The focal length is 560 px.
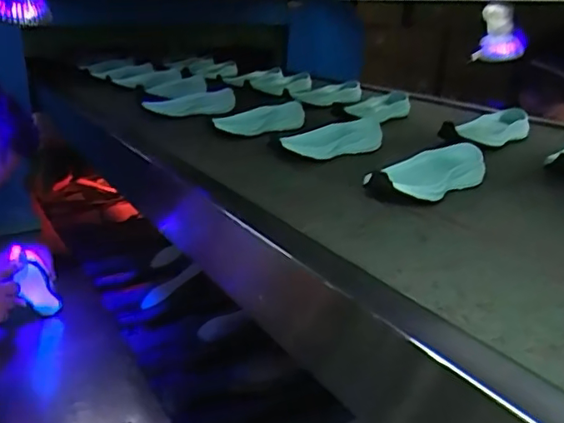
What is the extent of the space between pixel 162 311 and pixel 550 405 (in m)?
0.979

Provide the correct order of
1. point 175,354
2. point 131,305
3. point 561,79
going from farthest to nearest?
point 561,79 → point 131,305 → point 175,354

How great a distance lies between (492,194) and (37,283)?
0.791 meters

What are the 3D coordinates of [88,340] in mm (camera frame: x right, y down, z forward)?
(-375, 250, 1073)

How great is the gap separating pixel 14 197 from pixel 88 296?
345 millimetres

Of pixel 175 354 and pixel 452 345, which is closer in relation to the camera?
pixel 452 345

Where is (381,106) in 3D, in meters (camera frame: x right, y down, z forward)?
(0.193, -0.205, 1.110)

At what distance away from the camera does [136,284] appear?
133.3cm

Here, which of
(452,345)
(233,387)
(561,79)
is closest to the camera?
(452,345)

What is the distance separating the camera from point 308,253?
49.9 cm

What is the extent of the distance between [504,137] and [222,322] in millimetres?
638

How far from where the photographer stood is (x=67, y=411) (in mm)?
847

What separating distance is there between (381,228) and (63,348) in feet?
2.233

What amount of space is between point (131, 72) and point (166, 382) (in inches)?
34.14

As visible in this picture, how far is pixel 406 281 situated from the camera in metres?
0.455

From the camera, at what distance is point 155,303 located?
4.043 feet

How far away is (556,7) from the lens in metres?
1.269

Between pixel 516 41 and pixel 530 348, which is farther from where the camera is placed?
pixel 516 41

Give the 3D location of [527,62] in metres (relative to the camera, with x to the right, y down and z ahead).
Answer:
(0.591, -0.359, 1.401)

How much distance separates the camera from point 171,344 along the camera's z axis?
114.7 cm

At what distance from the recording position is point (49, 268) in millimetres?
1048

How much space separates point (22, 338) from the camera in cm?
102.3

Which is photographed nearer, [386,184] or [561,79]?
[386,184]
